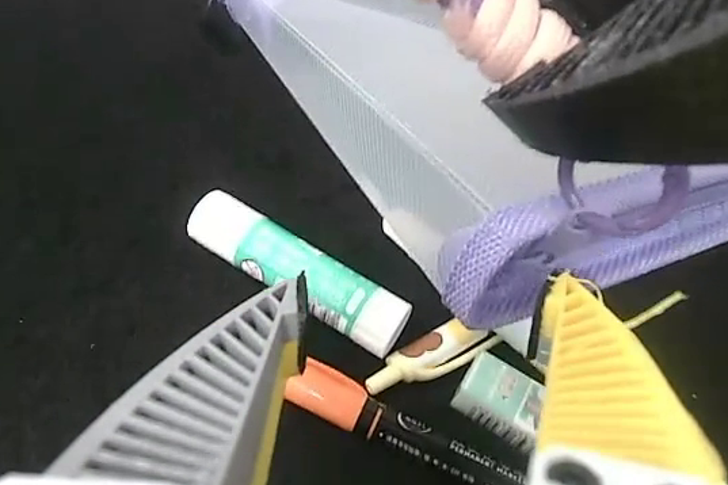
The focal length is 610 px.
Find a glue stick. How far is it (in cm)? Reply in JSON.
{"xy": [354, 306], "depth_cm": 19.5}
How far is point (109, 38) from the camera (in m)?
0.292
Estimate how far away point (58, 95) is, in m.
0.266
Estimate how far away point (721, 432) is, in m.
0.206
